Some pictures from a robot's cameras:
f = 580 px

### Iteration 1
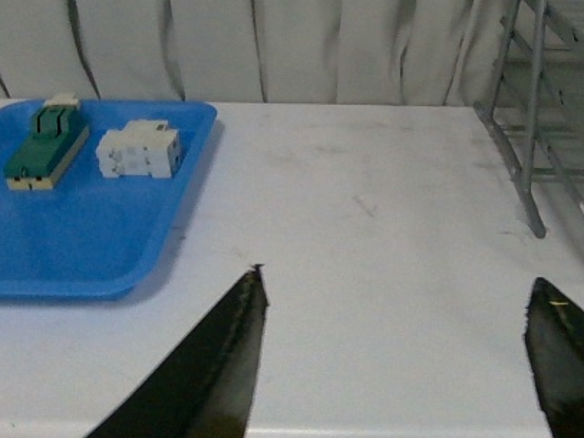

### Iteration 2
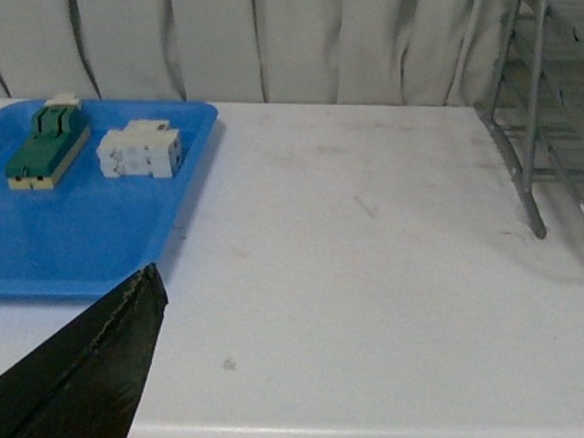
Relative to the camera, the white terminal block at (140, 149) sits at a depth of 587 mm.
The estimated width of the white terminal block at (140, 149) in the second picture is 84 mm.
